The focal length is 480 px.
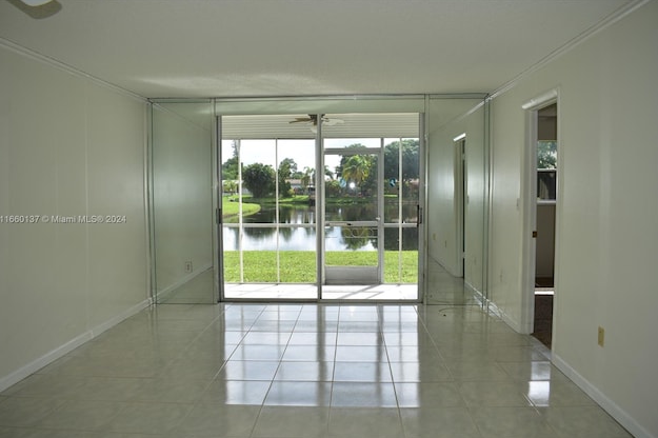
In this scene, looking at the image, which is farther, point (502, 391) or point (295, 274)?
point (295, 274)

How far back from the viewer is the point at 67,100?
3.94 m

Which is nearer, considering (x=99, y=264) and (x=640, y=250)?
(x=640, y=250)

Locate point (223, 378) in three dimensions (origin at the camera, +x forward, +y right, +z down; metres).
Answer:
(3.46, -0.75, 1.14)

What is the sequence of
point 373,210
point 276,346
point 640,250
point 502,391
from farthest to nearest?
point 373,210, point 276,346, point 502,391, point 640,250

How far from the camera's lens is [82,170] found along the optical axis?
413 centimetres

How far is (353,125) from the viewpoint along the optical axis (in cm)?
567

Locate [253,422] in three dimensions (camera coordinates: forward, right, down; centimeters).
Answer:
(281, -44, 118)

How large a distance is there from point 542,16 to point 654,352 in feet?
6.46

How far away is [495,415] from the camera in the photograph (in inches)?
114

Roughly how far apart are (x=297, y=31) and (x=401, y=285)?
392cm

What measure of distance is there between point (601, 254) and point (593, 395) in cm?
91

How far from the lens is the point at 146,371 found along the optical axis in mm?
3594

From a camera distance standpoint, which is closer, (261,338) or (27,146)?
(27,146)

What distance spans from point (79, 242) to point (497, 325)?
12.8 ft

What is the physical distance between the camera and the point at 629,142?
2677mm

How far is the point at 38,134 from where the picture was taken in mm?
3536

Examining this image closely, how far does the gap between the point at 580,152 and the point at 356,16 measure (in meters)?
1.74

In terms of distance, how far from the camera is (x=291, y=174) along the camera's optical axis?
5794 millimetres

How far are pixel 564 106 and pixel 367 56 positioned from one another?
1.50 metres

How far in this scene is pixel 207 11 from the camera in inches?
110

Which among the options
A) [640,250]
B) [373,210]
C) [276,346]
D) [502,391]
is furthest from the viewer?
[373,210]

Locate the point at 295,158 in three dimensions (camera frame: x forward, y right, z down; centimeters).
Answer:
(577, -40, -72)
